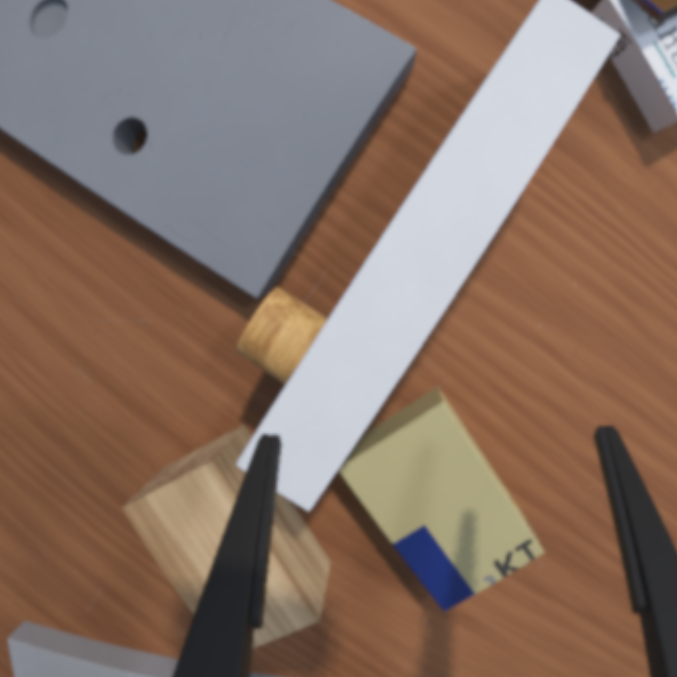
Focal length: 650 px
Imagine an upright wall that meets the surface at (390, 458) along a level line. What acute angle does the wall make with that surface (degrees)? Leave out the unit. 90
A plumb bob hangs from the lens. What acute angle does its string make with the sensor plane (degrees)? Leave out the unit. 82
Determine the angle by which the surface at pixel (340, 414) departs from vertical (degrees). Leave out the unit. 90
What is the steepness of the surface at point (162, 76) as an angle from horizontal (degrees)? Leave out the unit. 0
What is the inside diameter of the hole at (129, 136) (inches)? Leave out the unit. 0.6
